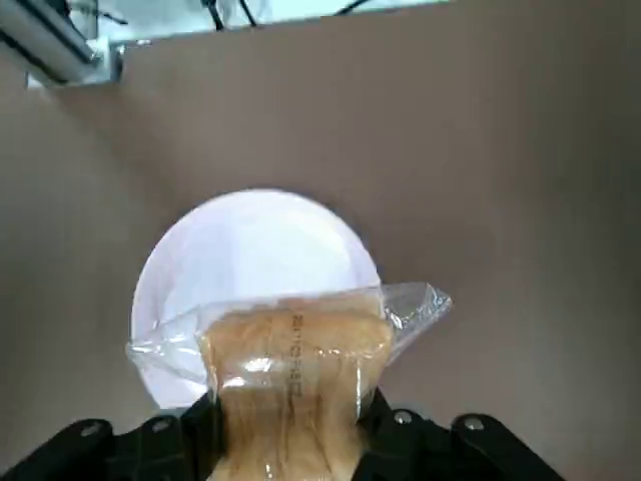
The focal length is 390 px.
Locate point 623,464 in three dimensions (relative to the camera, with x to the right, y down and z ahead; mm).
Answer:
(207, 152, 265)

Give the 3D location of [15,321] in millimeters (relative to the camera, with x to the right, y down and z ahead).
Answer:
(-241, 62, 303)

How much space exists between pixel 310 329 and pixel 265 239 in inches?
7.36

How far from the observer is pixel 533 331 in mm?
281

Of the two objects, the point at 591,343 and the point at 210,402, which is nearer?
the point at 210,402

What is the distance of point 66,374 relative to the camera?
29.4 cm

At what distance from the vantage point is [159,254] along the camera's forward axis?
0.947 feet

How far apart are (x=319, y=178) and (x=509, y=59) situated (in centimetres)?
18.4

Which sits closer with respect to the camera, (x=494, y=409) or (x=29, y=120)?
(x=494, y=409)

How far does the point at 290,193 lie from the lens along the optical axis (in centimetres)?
28.8

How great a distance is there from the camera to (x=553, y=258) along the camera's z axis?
0.29m

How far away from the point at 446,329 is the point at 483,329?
27 mm

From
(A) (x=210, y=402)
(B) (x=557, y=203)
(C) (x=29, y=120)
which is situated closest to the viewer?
(A) (x=210, y=402)

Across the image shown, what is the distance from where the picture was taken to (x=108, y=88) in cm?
33.0

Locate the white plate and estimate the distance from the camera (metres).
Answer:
(255, 252), 0.295 metres

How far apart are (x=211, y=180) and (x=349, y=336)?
0.23 m

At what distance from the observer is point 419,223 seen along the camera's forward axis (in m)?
0.30

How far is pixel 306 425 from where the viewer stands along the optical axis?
4.23 inches
